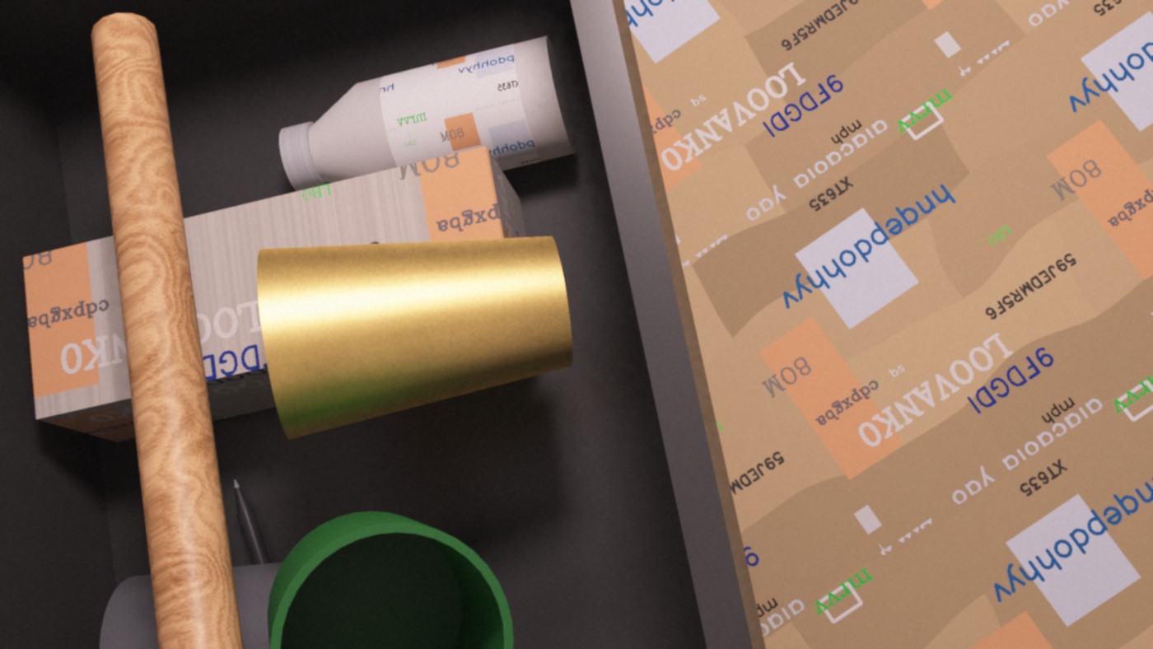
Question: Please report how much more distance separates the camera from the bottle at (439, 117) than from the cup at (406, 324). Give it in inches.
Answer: 4.0

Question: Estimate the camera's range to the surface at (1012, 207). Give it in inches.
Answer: 22.7

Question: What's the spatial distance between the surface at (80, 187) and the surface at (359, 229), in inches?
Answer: 7.2

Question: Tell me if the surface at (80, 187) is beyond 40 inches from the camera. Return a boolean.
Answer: False

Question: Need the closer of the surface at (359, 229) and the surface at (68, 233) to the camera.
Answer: surface at (359, 229)

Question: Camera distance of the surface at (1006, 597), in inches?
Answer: 21.7

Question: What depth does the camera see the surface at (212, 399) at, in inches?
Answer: 22.4

